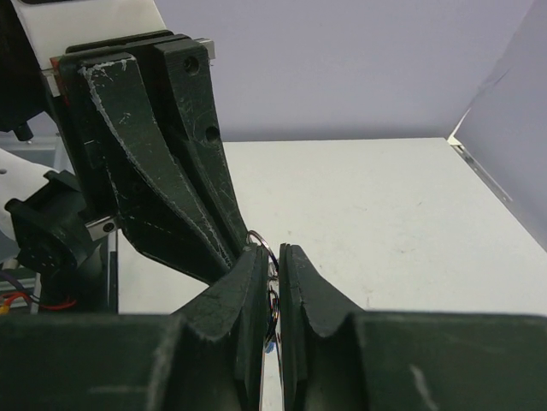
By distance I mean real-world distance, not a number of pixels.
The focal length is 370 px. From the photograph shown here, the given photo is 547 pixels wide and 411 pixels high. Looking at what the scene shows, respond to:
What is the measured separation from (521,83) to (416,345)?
0.86m

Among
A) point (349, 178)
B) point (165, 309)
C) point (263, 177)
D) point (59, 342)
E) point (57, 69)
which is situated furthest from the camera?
point (349, 178)

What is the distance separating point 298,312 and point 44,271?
364 millimetres

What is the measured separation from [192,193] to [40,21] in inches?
3.42

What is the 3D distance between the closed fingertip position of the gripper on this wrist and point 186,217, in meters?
0.04

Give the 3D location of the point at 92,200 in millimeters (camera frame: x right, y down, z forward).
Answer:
(-91, -2, 188)

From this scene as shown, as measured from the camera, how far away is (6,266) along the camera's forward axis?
1.439 feet

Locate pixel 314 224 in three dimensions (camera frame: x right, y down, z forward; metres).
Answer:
(0.066, 0.030, 0.587)

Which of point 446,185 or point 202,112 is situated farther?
point 446,185

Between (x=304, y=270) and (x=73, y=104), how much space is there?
0.12 metres

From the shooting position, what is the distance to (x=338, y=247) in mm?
565

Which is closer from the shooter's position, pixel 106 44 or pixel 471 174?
pixel 106 44

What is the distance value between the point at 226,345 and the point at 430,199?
69.7 centimetres

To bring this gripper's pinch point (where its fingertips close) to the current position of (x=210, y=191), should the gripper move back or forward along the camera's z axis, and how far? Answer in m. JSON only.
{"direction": "forward", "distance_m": 0.019}

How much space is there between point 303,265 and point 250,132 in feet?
2.05

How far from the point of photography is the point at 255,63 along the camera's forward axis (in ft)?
2.03

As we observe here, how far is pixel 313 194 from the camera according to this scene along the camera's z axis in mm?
635

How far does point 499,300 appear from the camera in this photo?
549 mm

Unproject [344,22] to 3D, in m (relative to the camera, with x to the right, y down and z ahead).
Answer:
(0.116, -0.300, 0.603)

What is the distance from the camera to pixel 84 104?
0.15 meters

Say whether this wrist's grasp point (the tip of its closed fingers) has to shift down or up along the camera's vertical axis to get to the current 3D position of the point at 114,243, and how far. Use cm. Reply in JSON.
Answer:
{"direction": "down", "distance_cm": 3.3}

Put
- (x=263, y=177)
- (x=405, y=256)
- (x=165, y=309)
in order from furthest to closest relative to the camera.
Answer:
(x=263, y=177) → (x=405, y=256) → (x=165, y=309)

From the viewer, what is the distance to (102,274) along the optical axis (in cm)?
44.4

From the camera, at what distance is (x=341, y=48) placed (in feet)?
2.09

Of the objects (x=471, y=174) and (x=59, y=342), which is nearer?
(x=59, y=342)

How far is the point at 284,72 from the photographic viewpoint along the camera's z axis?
643mm

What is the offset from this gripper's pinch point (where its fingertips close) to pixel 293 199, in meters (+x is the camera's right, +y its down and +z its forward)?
(0.034, -0.027, 0.468)
